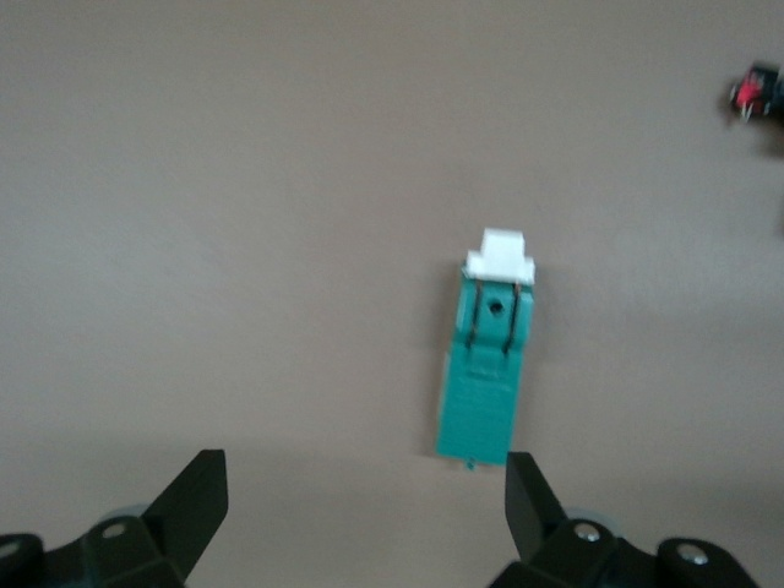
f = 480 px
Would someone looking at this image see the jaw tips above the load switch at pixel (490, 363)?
Nope.
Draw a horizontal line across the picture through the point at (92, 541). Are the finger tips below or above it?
Above.
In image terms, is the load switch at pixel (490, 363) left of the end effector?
Nope.
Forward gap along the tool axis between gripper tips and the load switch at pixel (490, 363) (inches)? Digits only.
5
